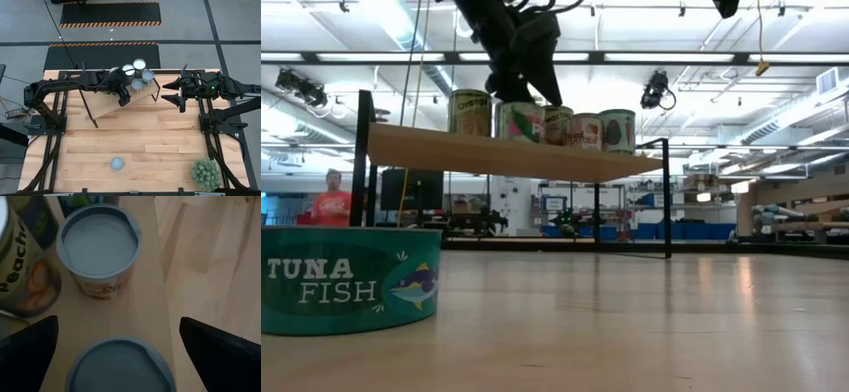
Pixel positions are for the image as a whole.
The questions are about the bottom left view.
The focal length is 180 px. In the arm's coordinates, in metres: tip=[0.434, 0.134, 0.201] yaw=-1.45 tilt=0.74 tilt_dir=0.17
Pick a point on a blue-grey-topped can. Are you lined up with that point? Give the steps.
Blue-grey-topped can: pixel (99, 247)
Spot straight below the gripper: (121, 340)
Error right in the image ≈ -0.016 m
Error up in the image ≈ 0.061 m
Image right, in the arm's axes = (cos(yaw), sin(yaw)) = (cos(-1.45), sin(-1.45)) = (0.121, -0.993)
Image up, in the arm's axes = (-sin(yaw), cos(yaw)) = (0.993, 0.121)
Move = error right × image right + error up × image up = -0.016 × (0.121, -0.993) + 0.061 × (0.993, 0.121) = (0.059, 0.023) m
New position = tip + move = (0.434, 0.134) + (0.059, 0.023) = (0.493, 0.157) m
Length of the move = √(0.059² + 0.023²) = 0.063 m
Lined up (within 0.02 m)? 0.063 ≥ 0.02, so no
